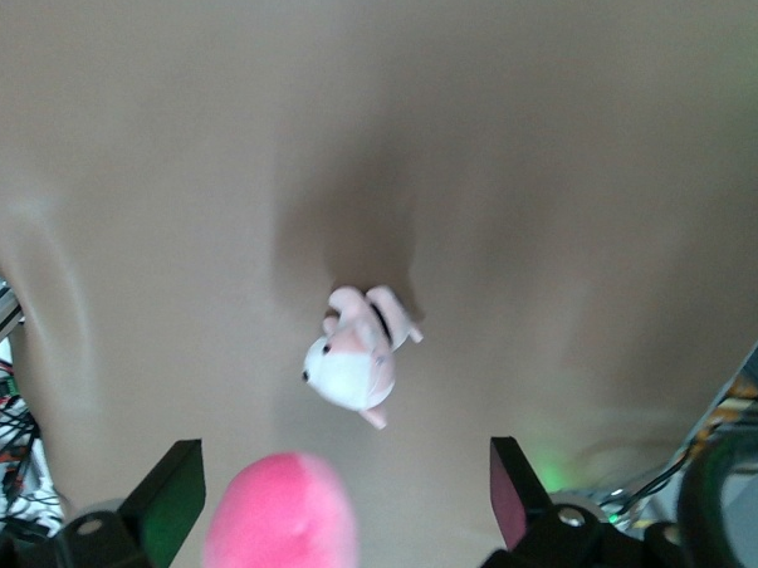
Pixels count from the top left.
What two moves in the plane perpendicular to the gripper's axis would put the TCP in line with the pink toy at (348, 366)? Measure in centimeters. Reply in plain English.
The sideways and vertical offset from the gripper's axis to the pink toy at (348, 366) is 2.2 cm left and 10.8 cm down.
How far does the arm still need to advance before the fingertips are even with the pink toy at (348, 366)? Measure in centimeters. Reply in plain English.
The forward distance from the fingertips along the approach axis to the pink toy at (348, 366) is 41.6 cm.
